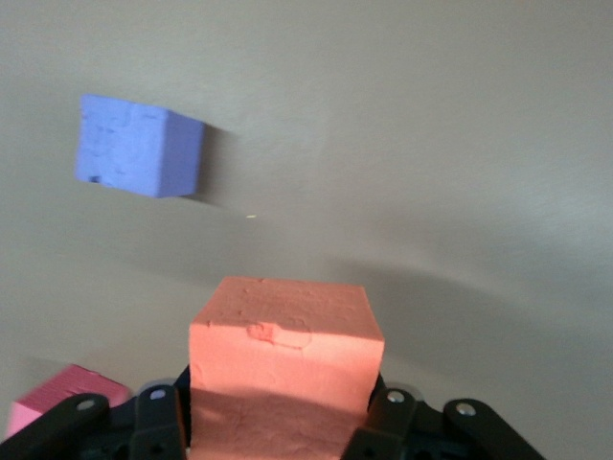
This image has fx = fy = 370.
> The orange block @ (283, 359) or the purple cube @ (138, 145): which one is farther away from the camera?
the purple cube
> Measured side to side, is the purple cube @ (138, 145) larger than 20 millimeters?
yes
